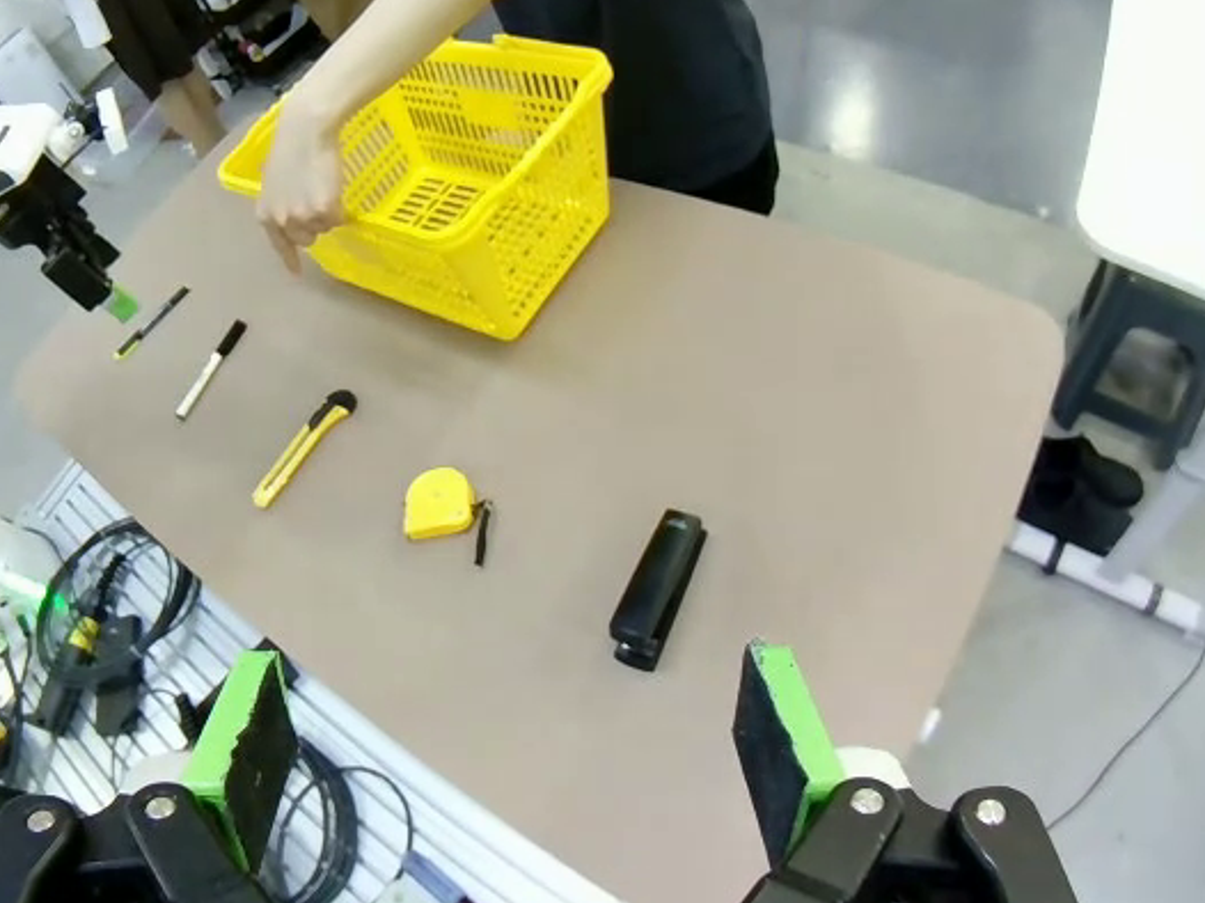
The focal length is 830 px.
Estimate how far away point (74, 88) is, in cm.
394.4
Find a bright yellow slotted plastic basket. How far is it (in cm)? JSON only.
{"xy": [475, 163], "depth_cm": 92.9}
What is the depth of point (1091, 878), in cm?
98.7
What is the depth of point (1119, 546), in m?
1.134
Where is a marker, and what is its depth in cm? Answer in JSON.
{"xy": [237, 333], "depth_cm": 94.2}
